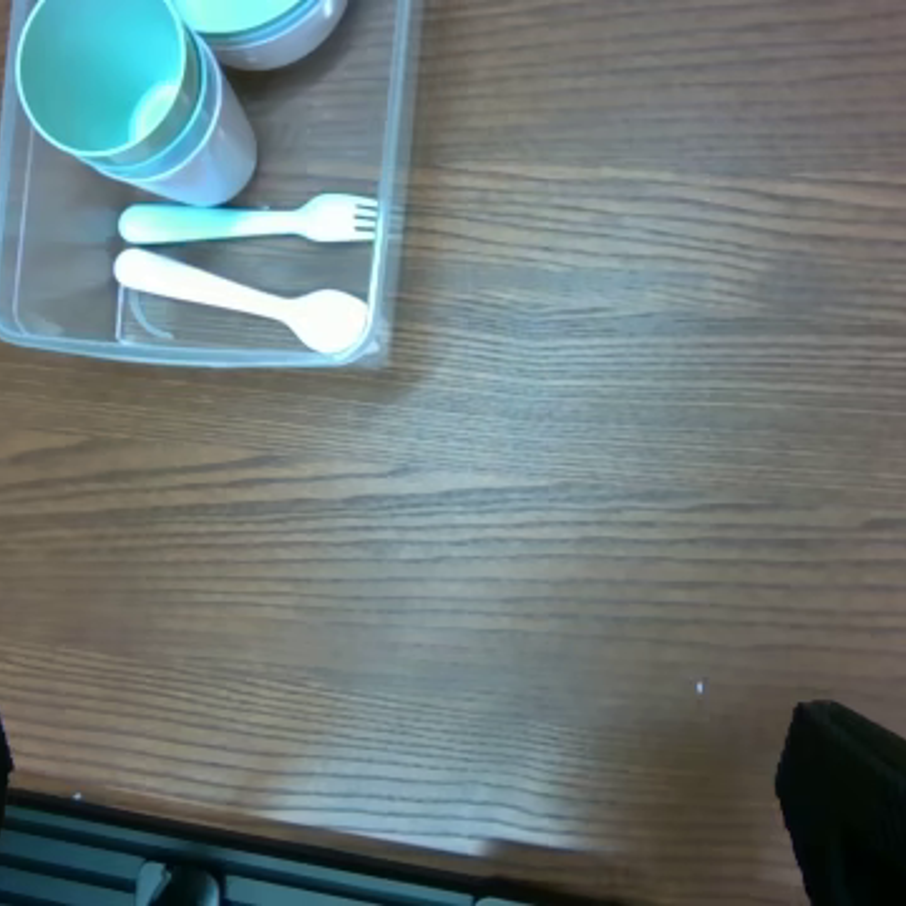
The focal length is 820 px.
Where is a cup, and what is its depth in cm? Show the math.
Position in the image: (127, 99)
Opposite edges: (21, 103), (237, 103)
Size in pixels = 237 − 21 = 216 px
Real size ≈ 9.4 cm
Depth = focal length × real size / size in pixels = 820 × 9.4 / 216 = 35.7 cm
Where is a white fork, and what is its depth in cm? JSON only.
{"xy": [333, 217], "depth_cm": 42.5}
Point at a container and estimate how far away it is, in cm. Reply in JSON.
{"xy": [328, 109], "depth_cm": 44.6}
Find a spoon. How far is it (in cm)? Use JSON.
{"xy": [323, 315], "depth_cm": 42.7}
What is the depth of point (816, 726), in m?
0.087
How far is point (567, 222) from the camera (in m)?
0.420
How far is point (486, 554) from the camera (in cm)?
42.0
